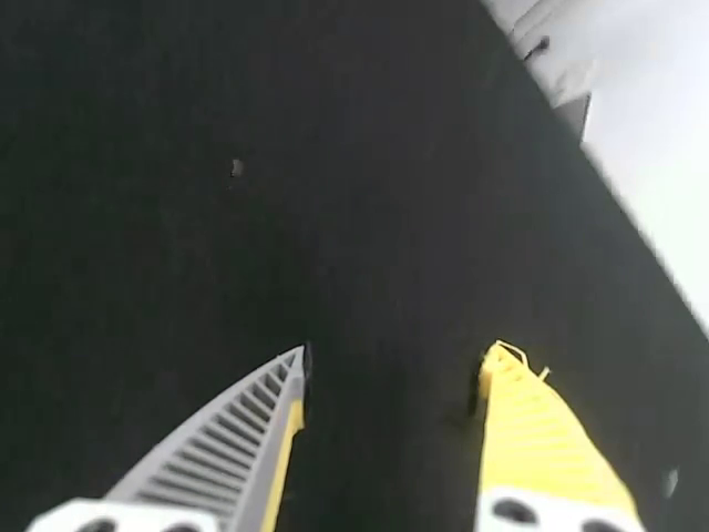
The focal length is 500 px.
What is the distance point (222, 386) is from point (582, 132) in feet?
4.048

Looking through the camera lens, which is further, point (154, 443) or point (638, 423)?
point (638, 423)

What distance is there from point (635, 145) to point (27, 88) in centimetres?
116.4

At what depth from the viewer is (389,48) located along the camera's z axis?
0.263m

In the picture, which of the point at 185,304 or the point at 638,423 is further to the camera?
the point at 638,423

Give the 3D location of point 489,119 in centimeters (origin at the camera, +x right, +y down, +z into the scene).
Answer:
(9.2, -8.8, 31.6)

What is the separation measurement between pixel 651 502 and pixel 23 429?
422 mm

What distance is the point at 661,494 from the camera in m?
0.391

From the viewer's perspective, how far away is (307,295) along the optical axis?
202 millimetres

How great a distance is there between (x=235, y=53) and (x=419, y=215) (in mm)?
115

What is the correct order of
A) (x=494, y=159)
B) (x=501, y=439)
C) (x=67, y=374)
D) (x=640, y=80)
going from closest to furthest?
(x=501, y=439)
(x=67, y=374)
(x=494, y=159)
(x=640, y=80)

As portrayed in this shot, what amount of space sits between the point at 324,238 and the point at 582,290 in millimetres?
229

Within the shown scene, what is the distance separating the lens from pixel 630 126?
110.0 cm

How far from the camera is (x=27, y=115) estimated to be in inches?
5.83

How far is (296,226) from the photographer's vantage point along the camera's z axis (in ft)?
0.671

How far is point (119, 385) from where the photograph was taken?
153 mm

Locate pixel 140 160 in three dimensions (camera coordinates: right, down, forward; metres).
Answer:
(-0.067, -0.033, 0.168)

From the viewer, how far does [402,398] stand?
228 millimetres

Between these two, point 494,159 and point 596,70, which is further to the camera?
point 596,70

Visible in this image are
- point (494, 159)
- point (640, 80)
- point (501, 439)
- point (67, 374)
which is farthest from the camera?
point (640, 80)

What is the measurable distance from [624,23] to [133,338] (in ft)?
5.235

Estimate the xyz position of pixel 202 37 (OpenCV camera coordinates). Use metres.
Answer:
(-0.053, -0.084, 0.191)

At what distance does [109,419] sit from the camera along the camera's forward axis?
5.88 inches
